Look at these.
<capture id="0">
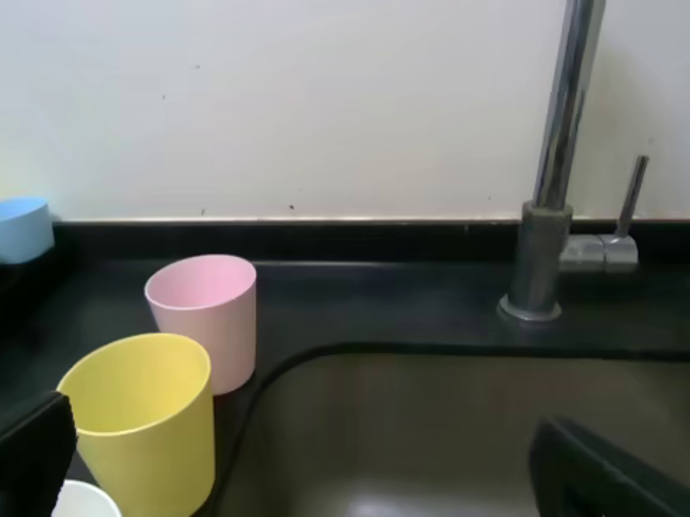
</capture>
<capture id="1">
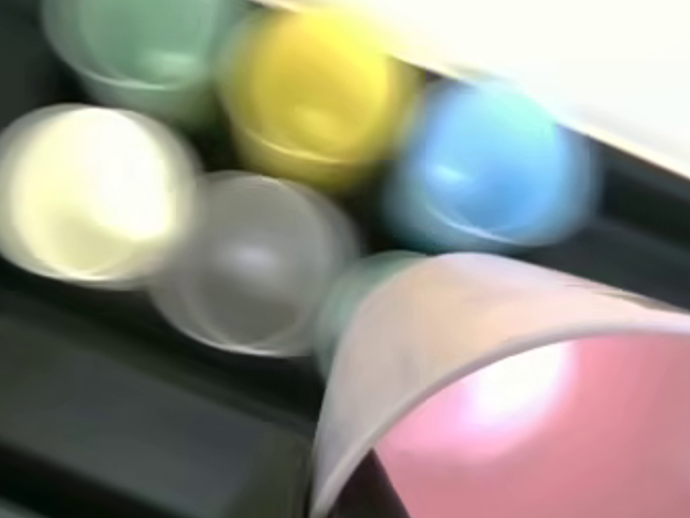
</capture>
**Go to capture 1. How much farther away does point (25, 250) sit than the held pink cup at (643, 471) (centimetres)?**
~13.6 centimeters.

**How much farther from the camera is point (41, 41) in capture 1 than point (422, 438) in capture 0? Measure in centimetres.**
7.0 centimeters.

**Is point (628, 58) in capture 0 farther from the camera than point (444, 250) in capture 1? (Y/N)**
Y.

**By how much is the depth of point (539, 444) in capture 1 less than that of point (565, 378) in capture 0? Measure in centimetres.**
20.1 centimeters.

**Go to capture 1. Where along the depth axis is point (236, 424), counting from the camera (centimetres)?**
~33.5 centimeters.

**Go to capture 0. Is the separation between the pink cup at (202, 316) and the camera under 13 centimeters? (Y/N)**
N.

